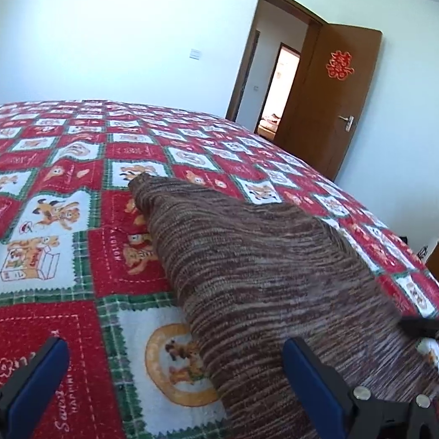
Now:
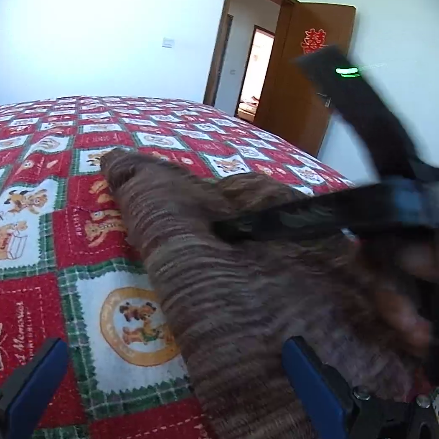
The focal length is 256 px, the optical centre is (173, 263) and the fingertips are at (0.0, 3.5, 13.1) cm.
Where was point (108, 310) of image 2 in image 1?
[154, 349]
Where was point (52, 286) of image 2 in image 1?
[91, 315]
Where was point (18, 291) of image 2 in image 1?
[52, 317]
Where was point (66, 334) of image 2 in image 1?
[109, 370]
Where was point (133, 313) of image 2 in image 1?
[179, 352]
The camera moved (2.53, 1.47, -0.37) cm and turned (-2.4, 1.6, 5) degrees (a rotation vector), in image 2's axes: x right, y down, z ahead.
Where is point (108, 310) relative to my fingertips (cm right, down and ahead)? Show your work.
Same point in image 1: (154, 349)
Lens distortion: small
Without the rotation = (154, 349) rotated by (2.4, -1.6, -5) degrees = (154, 339)
Shift in x = 154 - 108 = 46 px
Pixels from centre = 154 - 173 = -19 px
Depth = (focal length * move right - pixels from centre * move ahead) / shift = (256 * 2.53 - (-19) * (-0.37)) / 46 = (647.68 - 7.03) / 46 = 640.65 / 46 = 13.9 cm
Right of the camera ≈ -3.7 cm
Down from the camera ≈ 2.6 cm
From the fingertips = (right, down, depth) - fingertips = (-3.7, 2.6, 13.9) - (0.0, 3.5, 13.1) = (-3.7, -0.9, 0.8) cm
Between the fingers? maybe
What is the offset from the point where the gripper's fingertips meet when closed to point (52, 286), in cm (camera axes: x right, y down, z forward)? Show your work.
Same point in image 1: (91, 315)
Lens distortion: too large to triangulate
Depth ≈ 14.3 cm
Right of the camera ≈ -7.4 cm
Down from the camera ≈ 1.4 cm
From the fingertips = (right, down, depth) - fingertips = (-7.4, 1.4, 14.3) - (0.0, 3.5, 13.1) = (-7.4, -2.1, 1.2) cm
Between the fingers? no
